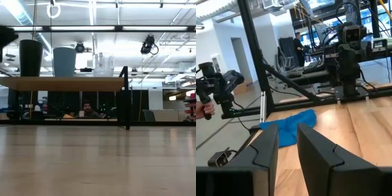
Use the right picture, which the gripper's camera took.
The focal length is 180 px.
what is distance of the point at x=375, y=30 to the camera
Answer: About 1.447m.
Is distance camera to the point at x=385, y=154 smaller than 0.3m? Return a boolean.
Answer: False
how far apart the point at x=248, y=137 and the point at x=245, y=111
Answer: About 0.295m.
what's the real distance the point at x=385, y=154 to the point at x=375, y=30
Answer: About 1.294m.
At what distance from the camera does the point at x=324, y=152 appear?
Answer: About 0.070m.
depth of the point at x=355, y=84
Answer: About 0.765m.
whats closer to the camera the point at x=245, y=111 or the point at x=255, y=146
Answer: The point at x=255, y=146.
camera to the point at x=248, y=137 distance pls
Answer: About 0.635m.
